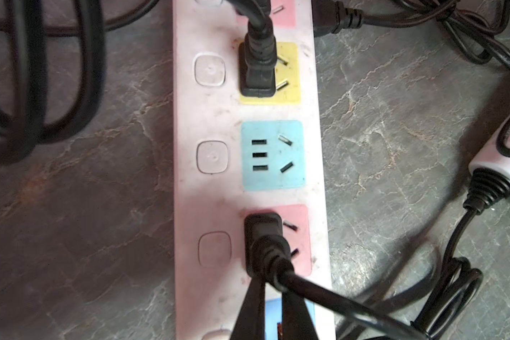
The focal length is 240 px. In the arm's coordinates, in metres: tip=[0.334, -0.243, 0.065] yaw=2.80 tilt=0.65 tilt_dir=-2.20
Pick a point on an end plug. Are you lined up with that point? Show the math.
End plug: at (262, 239)
Spot straight below the gripper: (273, 283)
Error right in the image ~ -0.003 m
Error up in the image ~ 0.014 m
Image right, in the arm's axes = (cos(yaw), sin(yaw)) = (cos(2.80), sin(2.80)) = (-0.942, 0.335)
Image up, in the arm's axes = (-sin(yaw), cos(yaw)) = (-0.335, -0.942)
Move = error right * image right + error up * image up = -0.003 * (-0.942, 0.335) + 0.014 * (-0.335, -0.942) = (-0.002, -0.014) m
Goal = tip + move = (0.334, -0.243) + (-0.002, -0.014) = (0.332, -0.257) m
Length of the move = sqrt((-0.002)**2 + (-0.014)**2) = 0.014 m
Lined up (within 0.02 m)? 0.014 < 0.02, so yes
